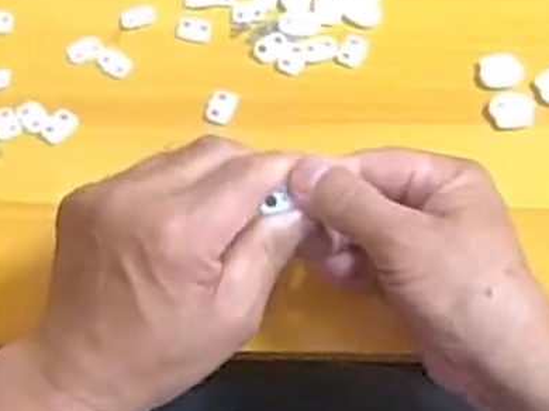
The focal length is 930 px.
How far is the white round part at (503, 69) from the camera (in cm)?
49.9
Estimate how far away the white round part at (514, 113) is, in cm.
48.9
